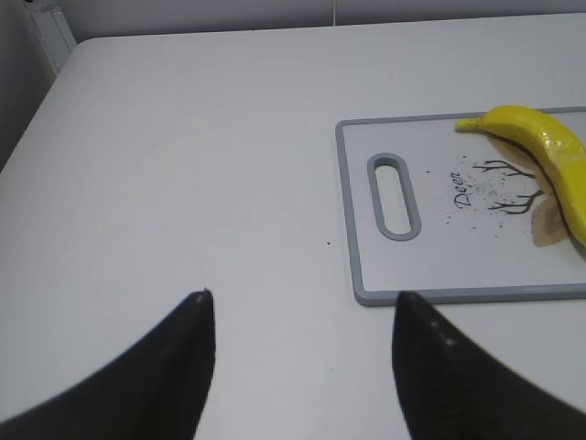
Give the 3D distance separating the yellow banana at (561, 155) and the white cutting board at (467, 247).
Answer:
~129 mm.
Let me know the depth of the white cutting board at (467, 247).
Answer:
~389 mm.
